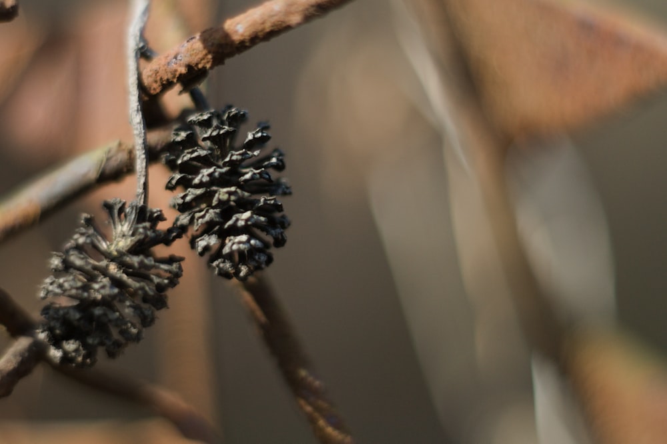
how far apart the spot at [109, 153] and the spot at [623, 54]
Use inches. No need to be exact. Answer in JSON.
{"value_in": 2}

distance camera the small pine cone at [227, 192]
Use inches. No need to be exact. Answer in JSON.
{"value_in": 3}

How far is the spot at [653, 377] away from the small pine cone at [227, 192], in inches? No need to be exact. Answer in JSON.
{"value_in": 2}

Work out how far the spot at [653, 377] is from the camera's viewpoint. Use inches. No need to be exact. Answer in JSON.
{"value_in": 4}

